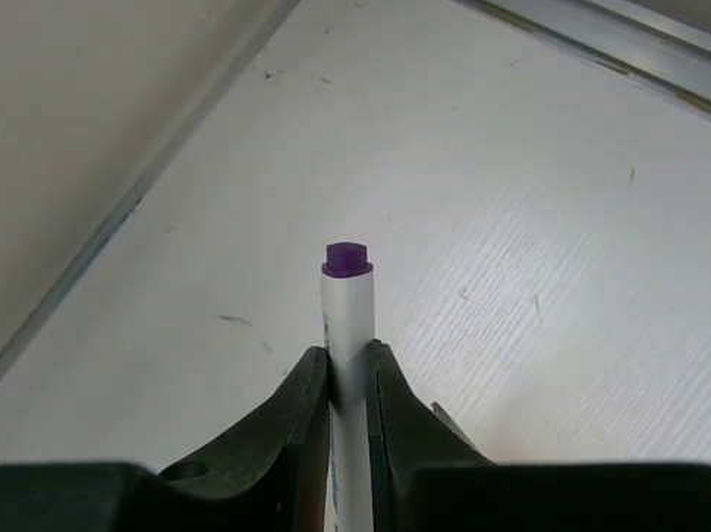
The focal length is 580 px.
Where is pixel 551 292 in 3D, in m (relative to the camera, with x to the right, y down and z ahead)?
(0.111, 0.015, 0.325)

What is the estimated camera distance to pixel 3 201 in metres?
0.374

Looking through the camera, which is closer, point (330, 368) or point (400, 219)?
point (330, 368)

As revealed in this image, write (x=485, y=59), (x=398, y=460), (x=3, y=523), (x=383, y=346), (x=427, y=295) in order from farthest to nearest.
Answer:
(x=485, y=59)
(x=427, y=295)
(x=383, y=346)
(x=398, y=460)
(x=3, y=523)

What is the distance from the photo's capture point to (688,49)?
356mm

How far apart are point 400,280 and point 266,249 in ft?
0.311

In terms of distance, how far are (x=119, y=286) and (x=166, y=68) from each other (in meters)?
0.158

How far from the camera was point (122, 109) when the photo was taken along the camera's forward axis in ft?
1.334

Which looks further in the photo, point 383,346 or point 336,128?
point 336,128

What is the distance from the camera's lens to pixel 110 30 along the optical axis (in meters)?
0.367

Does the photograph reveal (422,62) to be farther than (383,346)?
Yes

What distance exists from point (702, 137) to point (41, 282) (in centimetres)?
45.2

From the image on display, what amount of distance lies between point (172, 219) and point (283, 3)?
18.6 cm

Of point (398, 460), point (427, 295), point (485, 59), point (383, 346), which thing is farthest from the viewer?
point (485, 59)

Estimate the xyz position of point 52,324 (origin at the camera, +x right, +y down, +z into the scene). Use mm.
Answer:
(-219, 43, 422)

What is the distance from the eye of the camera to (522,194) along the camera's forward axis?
13.66 inches

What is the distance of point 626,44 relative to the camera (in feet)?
1.194

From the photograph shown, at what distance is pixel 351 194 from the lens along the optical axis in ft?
1.245

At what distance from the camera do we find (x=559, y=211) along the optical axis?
1.108 ft

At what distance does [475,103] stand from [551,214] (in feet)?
0.299

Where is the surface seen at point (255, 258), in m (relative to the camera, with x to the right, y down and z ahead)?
(-0.066, -0.005, 0.386)

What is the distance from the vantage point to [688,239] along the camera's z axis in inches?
12.28

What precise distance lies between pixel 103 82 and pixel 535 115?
0.278 meters
